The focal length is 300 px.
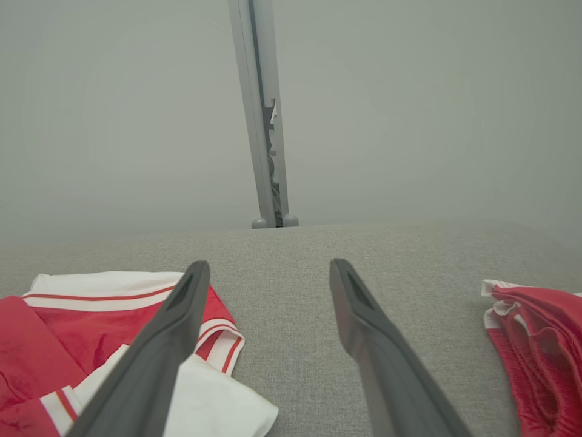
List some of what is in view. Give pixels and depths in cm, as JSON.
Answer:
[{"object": "garment", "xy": [30, 340], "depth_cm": 17.9}]

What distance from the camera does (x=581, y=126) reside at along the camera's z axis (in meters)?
0.635

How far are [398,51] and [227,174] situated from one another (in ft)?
1.338

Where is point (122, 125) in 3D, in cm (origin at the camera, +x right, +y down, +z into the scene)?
(-36.1, -20.0, 62.5)

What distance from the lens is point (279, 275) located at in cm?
31.4

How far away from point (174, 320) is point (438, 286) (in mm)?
277

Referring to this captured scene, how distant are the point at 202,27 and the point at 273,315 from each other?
0.547 m

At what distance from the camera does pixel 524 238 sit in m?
0.379

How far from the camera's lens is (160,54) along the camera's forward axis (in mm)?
572

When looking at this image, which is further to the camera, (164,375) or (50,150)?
(50,150)

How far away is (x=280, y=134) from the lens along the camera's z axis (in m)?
0.650

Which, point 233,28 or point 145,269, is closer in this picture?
point 145,269

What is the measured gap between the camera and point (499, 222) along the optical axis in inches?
16.65

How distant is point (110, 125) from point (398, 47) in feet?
1.941

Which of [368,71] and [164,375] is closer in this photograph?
[164,375]

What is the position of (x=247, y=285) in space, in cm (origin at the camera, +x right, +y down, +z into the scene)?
(-4.5, 6.9, 30.0)

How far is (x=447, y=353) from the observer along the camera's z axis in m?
0.222

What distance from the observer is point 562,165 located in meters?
0.671
